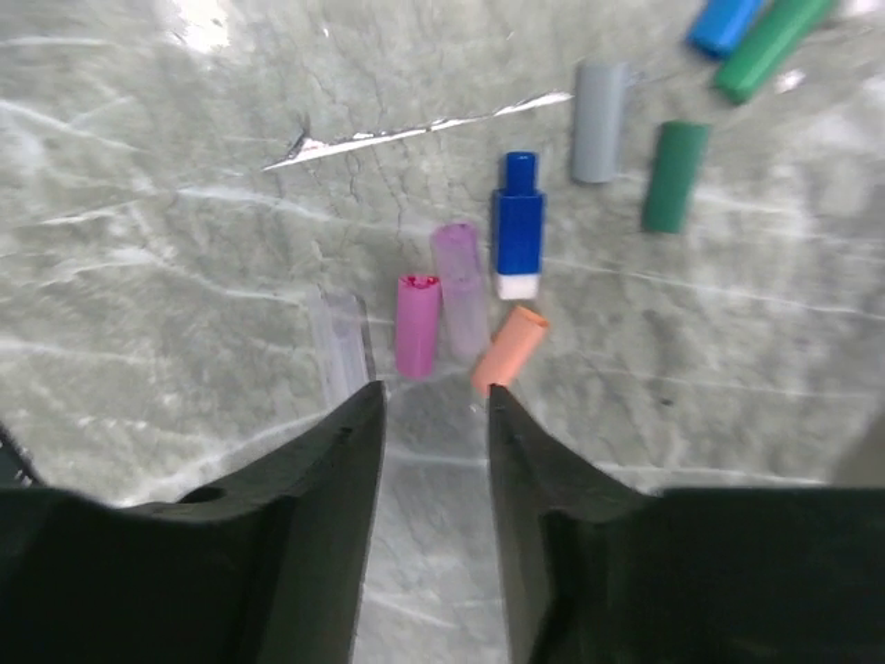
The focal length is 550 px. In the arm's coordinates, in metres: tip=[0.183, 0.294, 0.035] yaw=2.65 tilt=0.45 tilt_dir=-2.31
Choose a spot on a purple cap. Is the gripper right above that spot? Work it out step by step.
Purple cap: pixel (419, 289)
Going straight down, the gripper lands at: (427, 358)
Error right in the picture ≈ -0.002 m
Error up in the picture ≈ 0.023 m
Picture right, in the arm's axes = (cos(yaw), sin(yaw)) = (cos(2.65), sin(2.65)) = (-0.882, 0.472)
Picture up, in the arm's axes = (-sin(yaw), cos(yaw)) = (-0.472, -0.882)
Move = error right × picture right + error up × picture up = -0.002 × (-0.882, 0.472) + 0.023 × (-0.472, -0.882) = (-0.009, -0.021) m
Target = tip + move = (0.183, 0.294) + (-0.009, -0.021) = (0.174, 0.273) m
Distance to move = √((-0.009)² + (-0.021)²) = 0.023 m
Lined up (within 0.02 m)? 0.023 ≥ 0.02, so no
